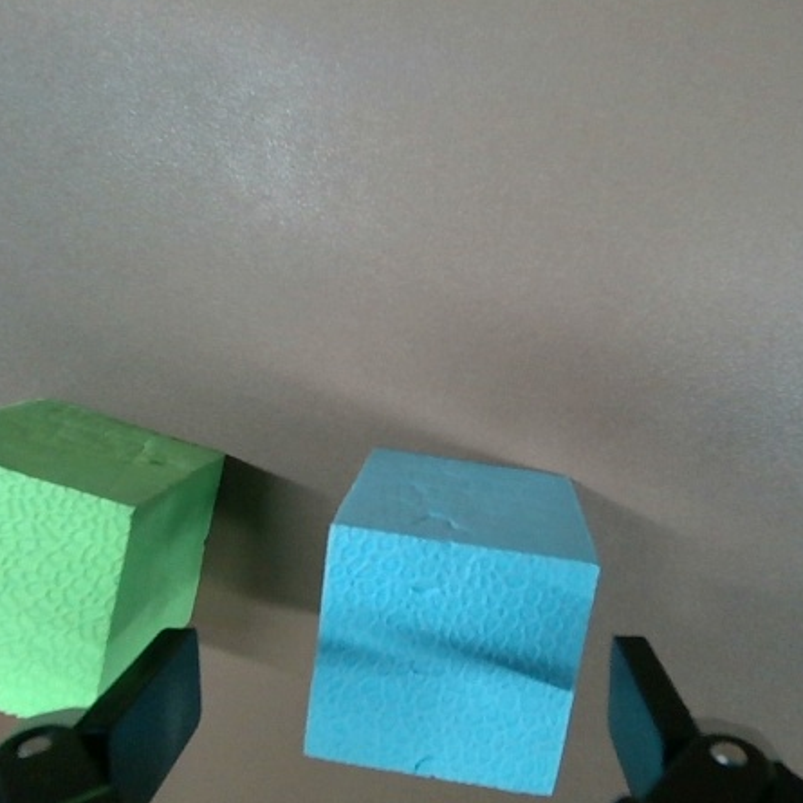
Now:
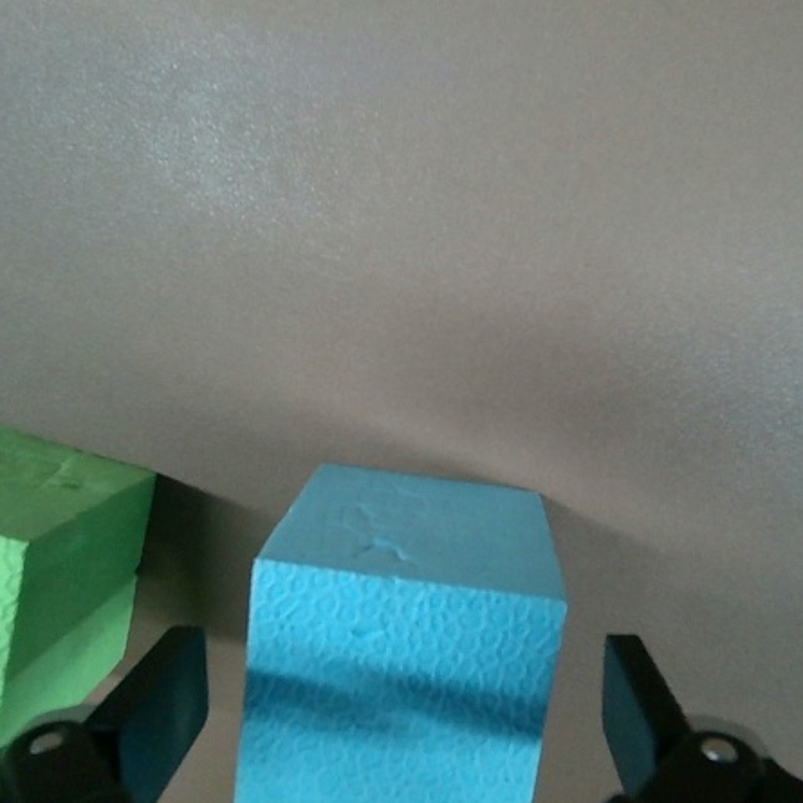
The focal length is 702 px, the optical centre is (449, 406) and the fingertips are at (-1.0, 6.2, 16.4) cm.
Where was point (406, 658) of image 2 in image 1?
[459, 612]
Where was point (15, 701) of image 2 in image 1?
[116, 645]
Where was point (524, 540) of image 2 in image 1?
[559, 516]
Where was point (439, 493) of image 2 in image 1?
[481, 475]
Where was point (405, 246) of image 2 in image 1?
[453, 254]
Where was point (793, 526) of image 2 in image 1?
[799, 511]
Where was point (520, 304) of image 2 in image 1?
[556, 307]
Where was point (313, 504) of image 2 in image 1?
[372, 481]
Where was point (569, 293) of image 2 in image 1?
[599, 298]
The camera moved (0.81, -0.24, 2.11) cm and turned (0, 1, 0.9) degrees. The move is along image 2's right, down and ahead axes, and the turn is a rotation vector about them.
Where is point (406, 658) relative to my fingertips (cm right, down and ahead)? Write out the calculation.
In image 1: (459, 612)
Lens distortion: small
Without the rotation = (459, 612) rotated by (0, -1, -0.9) degrees = (450, 612)
Disparity in y = 612 − 658 = -46 px
Pixels from centre = 612 − 406 = 206 px
Depth = (focal length × move down − pixels from centre × move ahead) / disparity = (702 × (-0.24) − 206 × 2.11) / (-46) = (-168.48 − 434.66) / (-46) = -603.14 / (-46) = 13.1 cm
Right of the camera = (x − centre x) × depth / focal length = (406 − 449) × 13.1 / 702 = -0.8 cm
Down from the camera = (y − centre y) × depth / focal length = (658 − 406) × 13.1 / 702 = 4.7 cm
Offset = (right, down, depth) − fingertips = (-0.8, 4.7, 13.1) − (-1.0, 6.2, 16.4) = (0.2, -1.5, -3.3) cm
Between the fingers? maybe
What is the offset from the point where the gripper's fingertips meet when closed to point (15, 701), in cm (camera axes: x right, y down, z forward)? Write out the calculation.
In image 1: (116, 645)
Lens distortion: small
Without the rotation = (116, 645) rotated by (0, -1, -0.9) degrees = (105, 652)
Disparity in x = 105 − 15 = 90 px
Pixels from centre = 105 − 449 = -344 px
Depth = (focal length × move right − pixels from centre × move ahead) / disparity = (702 × 0.81 − (-344) × 2.11) / 90 = (568.62 − (-725.84)) / 90 = 1294.46 / 90 = 14.4 cm
Right of the camera = (x − centre x) × depth / focal length = (15 − 449) × 14.4 / 702 = -8.9 cm
Down from the camera = (y − centre y) × depth / focal length = (701 − 406) × 14.4 / 702 = 6.1 cm
Offset = (right, down, depth) − fingertips = (-8.9, 6.1, 14.4) − (-1.0, 6.2, 16.4) = (-7.9, -0.1, -2.0) cm
Between the fingers? no
